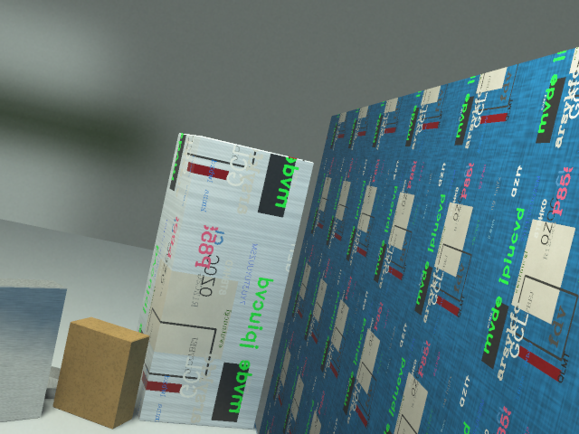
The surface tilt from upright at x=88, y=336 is 0 deg.
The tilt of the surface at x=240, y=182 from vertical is 0 deg.
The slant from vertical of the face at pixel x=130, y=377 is 0 deg.
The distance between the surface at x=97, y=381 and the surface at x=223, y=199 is 19 cm.
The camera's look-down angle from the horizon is 4 deg.
